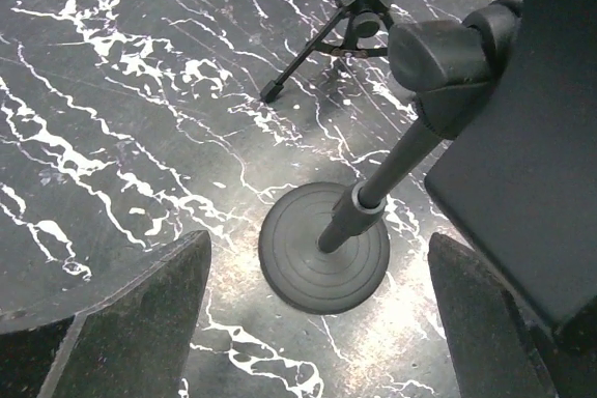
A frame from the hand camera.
gripper lateral delta to the round-based stand @ column 316, row 282 (centimeters; positive means right):
-0.4
camera depth of the round-based stand @ column 316, row 282 (centimeters):
32.4
remaining end effector advance to the tripod stand @ column 363, row 2 (centimeters):
23.3
left/right shift for the tripod stand @ column 363, row 2 (centimeters; use signs: + is right):
3.2
